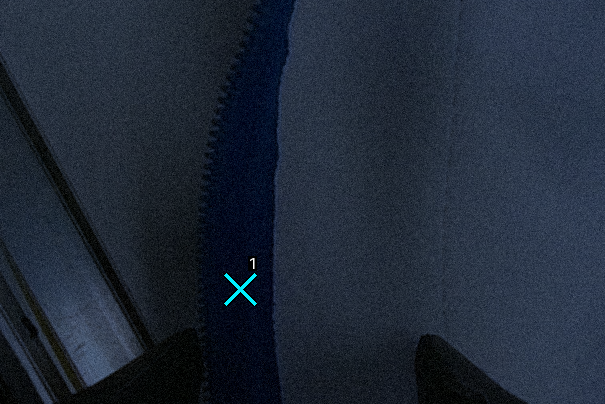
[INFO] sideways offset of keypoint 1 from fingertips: 1.7 centimetres left.
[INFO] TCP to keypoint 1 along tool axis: 1.5 centimetres.
